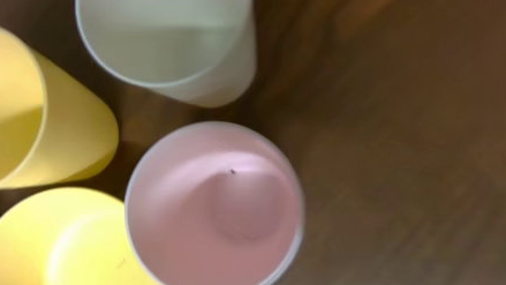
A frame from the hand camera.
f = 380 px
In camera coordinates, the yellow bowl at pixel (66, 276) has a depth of 24.8 cm.
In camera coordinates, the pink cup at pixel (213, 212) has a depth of 23.7 cm.
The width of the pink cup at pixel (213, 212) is 7.6 cm.
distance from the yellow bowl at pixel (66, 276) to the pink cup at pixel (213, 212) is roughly 11.0 cm
